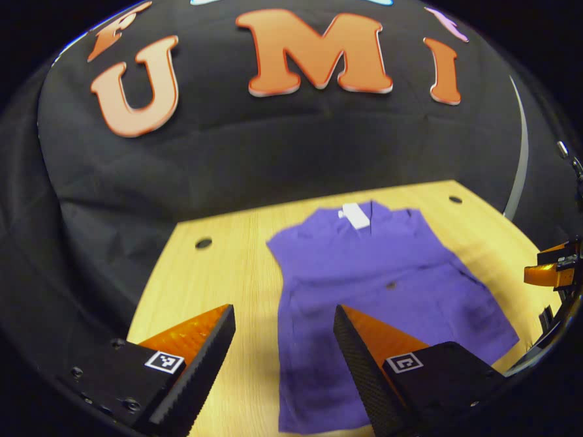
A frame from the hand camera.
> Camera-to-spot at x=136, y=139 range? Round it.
0.43 meters
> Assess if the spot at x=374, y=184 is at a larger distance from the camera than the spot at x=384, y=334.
yes
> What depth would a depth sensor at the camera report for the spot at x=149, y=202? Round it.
0.58 meters
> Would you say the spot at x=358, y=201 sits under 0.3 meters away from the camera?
no
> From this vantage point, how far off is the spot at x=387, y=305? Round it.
0.31 meters
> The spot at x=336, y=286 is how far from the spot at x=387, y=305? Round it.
0.11 meters
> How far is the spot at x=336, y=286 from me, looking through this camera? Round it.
0.37 meters
